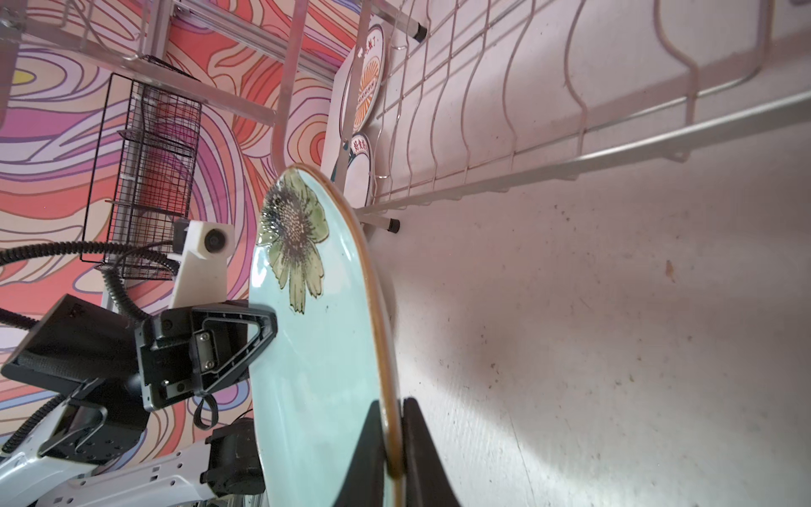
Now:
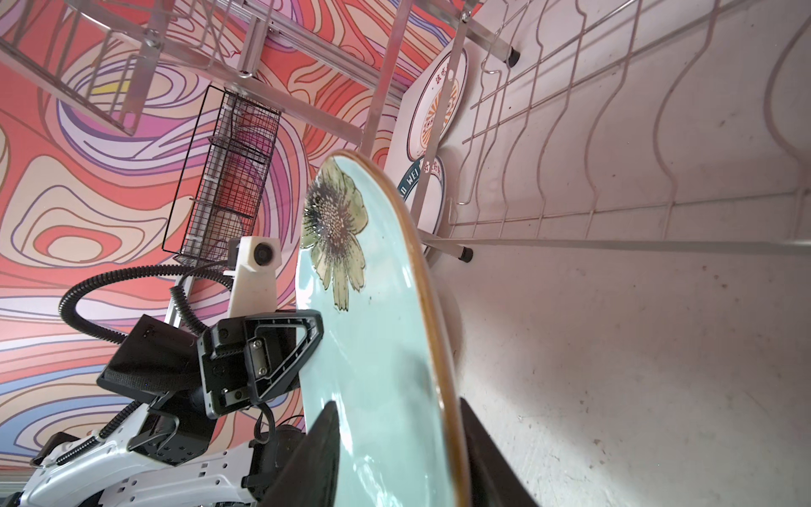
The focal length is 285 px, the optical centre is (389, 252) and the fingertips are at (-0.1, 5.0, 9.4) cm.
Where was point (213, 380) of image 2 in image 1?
[153, 371]
